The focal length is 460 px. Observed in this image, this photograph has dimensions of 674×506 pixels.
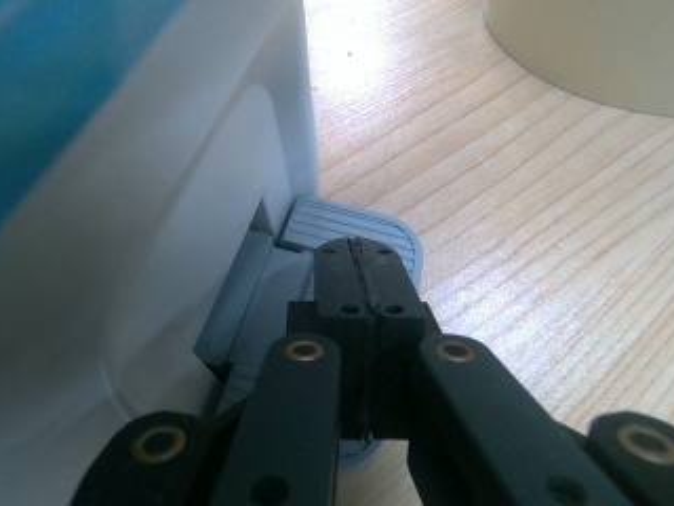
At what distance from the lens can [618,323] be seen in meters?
0.122

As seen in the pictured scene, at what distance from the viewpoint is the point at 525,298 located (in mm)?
127

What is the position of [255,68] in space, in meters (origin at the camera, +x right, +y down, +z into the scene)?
(-0.016, -0.036, 0.087)

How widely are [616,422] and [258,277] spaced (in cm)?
6.8

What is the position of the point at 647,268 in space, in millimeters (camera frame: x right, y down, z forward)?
(84, 4, 129)

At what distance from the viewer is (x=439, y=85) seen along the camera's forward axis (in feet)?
0.577

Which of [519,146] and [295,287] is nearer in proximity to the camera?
[295,287]

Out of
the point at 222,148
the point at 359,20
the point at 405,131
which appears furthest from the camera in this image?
the point at 359,20

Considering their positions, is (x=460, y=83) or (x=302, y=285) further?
(x=460, y=83)

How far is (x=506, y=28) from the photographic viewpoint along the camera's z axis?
17.8cm

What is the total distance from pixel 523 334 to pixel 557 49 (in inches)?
4.09

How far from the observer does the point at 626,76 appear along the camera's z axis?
154 mm

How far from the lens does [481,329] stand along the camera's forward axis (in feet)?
0.401

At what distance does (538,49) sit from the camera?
16.8 centimetres

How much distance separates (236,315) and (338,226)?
3.9 cm

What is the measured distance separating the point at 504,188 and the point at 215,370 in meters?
0.105

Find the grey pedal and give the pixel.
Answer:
[354,226]

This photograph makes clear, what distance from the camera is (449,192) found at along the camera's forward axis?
147 mm
